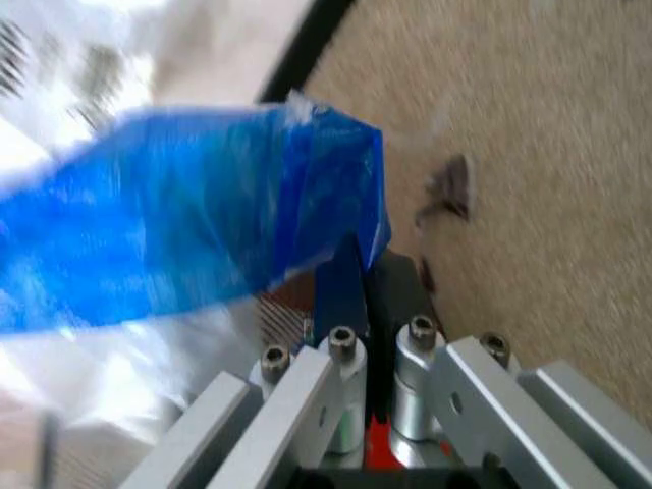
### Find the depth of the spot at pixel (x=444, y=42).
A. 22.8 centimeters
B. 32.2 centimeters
B

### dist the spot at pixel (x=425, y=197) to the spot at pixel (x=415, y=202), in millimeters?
12 millimeters

